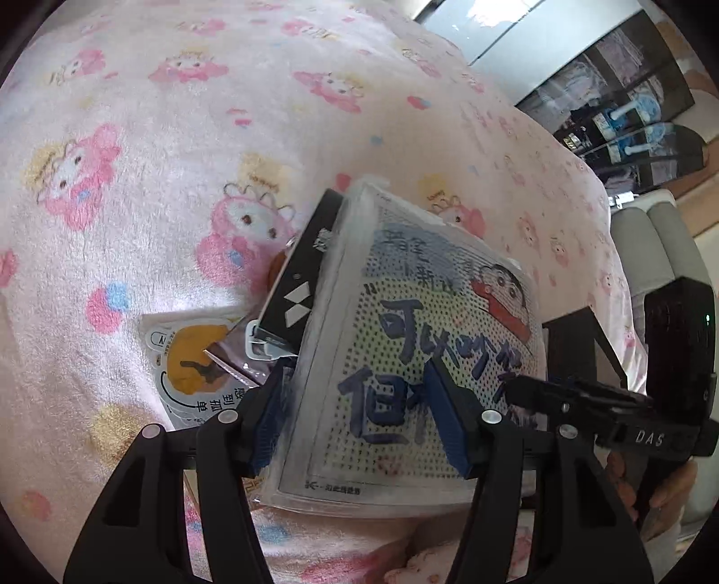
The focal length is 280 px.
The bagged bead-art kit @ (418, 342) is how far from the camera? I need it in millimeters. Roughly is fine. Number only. 119
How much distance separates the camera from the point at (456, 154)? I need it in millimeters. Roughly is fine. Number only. 269
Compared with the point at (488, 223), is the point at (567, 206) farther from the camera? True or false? True
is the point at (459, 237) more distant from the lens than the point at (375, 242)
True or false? True
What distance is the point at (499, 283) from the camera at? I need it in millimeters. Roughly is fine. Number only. 160
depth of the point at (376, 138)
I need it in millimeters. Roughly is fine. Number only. 219
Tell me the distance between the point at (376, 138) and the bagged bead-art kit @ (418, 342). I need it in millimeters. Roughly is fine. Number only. 189
